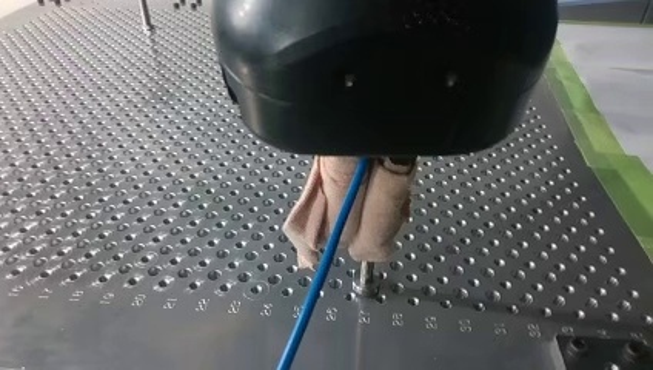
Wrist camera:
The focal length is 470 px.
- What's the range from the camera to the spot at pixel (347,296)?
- ~29.7 cm.
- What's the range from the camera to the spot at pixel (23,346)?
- ~26.3 cm.
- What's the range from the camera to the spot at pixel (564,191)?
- ~38.7 cm.
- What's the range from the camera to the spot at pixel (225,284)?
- ~30.2 cm.
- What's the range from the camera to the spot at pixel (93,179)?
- ~39.2 cm.
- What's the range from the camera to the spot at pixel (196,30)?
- ~70.3 cm.
